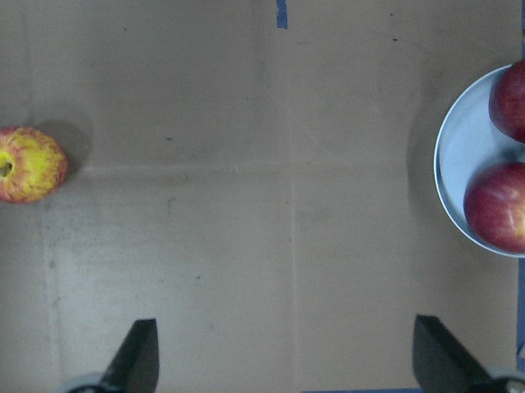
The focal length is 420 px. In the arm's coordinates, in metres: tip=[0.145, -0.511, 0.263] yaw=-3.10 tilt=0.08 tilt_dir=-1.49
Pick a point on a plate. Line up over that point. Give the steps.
Plate: pixel (470, 144)
Where the gripper would land: (267, 229)
Offset right in the image ≈ 0.198 m
Offset up in the image ≈ 0.080 m
Image right, in the arm's axes = (cos(yaw), sin(yaw)) = (cos(-3.10), sin(-3.10)) = (-0.999, -0.042)
Image up, in the arm's axes = (-sin(yaw), cos(yaw)) = (0.042, -0.999)
Move = offset right × image right + offset up × image up = 0.198 × (-0.999, -0.042) + 0.080 × (0.042, -0.999) = (-0.194, -0.088) m
Target = tip + move = (0.145, -0.511) + (-0.194, -0.088) = (-0.049, -0.599) m
Length of the move = √((-0.194)² + (-0.088)²) = 0.213 m
Lined up already (within 0.02 m)? 0.213 ≥ 0.02, so no
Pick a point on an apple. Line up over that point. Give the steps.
Apple: pixel (18, 163)
Where the gripper would land: (267, 229)
Offset right in the image ≈ -0.209 m
Offset up in the image ≈ 0.071 m
Image right, in the arm's axes = (cos(yaw), sin(yaw)) = (cos(-3.10), sin(-3.10)) = (-0.999, -0.042)
Image up, in the arm's axes = (-sin(yaw), cos(yaw)) = (0.042, -0.999)
Move = offset right × image right + offset up × image up = -0.209 × (-0.999, -0.042) + 0.071 × (0.042, -0.999) = (0.212, -0.062) m
Target = tip + move = (0.145, -0.511) + (0.212, -0.062) = (0.357, -0.573) m
Length of the move = √(0.212² + (-0.062)²) = 0.221 m
Lined up already (within 0.02 m)? 0.221 ≥ 0.02, so no
